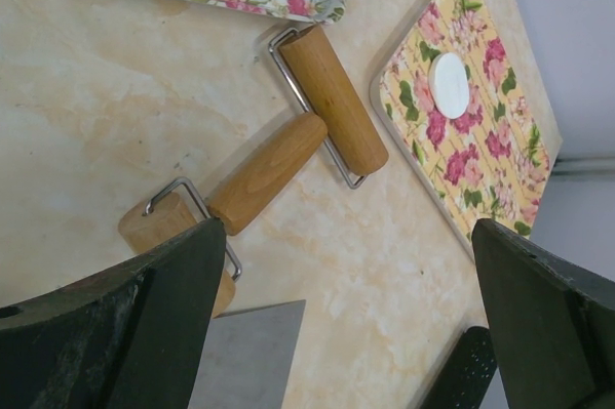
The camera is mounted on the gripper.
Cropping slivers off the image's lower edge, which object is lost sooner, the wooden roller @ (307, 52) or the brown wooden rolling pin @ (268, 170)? the brown wooden rolling pin
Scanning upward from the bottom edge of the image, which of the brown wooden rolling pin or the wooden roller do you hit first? the brown wooden rolling pin
